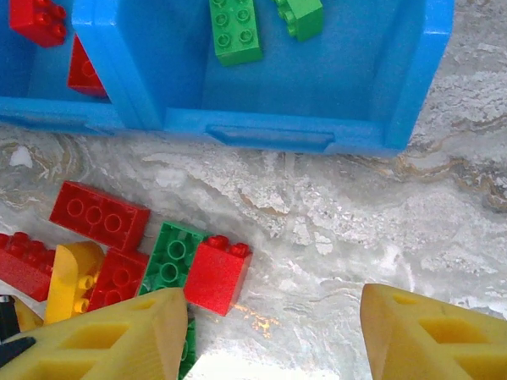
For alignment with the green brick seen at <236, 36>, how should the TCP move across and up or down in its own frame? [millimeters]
Left by 24 mm, up by 62 mm.
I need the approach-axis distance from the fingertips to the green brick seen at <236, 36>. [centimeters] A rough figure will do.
Roughly 18 cm.
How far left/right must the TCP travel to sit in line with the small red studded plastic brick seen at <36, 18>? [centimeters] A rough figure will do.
Left by 18 cm.
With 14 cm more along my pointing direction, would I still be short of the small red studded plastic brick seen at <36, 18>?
Yes.
